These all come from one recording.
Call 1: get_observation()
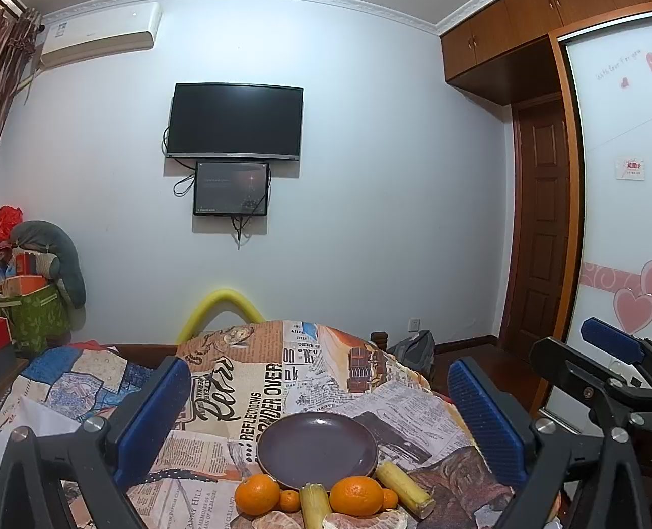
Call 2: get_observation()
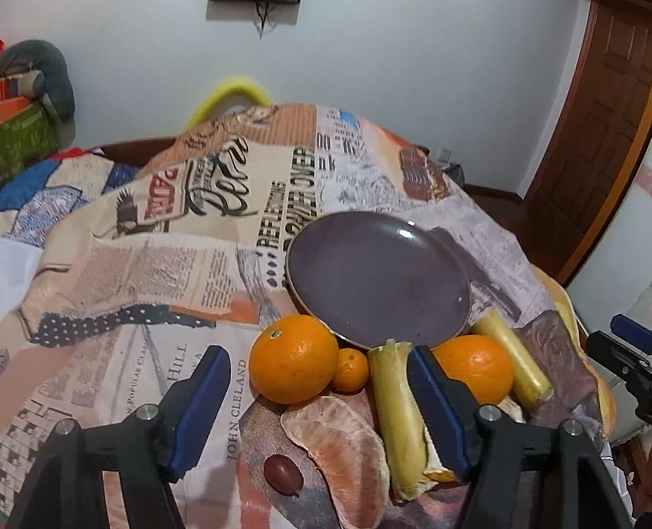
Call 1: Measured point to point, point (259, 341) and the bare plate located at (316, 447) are 0.44m apart.
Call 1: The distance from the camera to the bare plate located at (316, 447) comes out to 0.45m.
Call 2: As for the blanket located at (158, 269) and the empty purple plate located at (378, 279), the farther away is the empty purple plate.
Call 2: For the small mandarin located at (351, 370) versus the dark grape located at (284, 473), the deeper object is the small mandarin.
